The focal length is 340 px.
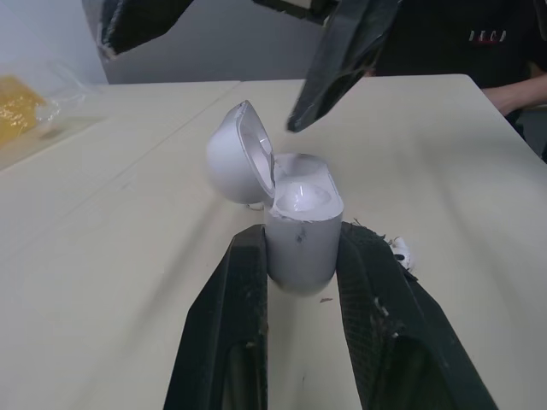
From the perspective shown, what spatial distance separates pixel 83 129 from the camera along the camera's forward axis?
1.464 feet

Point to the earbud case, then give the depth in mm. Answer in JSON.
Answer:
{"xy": [302, 231], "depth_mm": 79}

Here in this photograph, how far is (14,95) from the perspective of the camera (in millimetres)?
442

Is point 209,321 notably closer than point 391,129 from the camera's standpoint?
Yes

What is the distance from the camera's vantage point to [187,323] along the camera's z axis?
6.3 centimetres

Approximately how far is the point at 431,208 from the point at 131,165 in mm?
284

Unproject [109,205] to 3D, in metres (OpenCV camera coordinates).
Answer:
(-0.139, 0.000, 0.275)

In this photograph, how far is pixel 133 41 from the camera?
0.108 meters

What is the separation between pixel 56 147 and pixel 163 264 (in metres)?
0.300

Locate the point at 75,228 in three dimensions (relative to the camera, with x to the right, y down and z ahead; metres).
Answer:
(-0.153, 0.017, 0.250)

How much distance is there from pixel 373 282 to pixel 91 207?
271 millimetres

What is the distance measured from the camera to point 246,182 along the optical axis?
8.4 cm

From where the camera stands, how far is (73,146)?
40.3cm

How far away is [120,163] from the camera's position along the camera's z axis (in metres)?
0.348

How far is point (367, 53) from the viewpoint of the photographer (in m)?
0.093

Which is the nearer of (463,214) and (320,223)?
(320,223)

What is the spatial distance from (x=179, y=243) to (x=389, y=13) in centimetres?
18.2

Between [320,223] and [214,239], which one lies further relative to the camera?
[214,239]
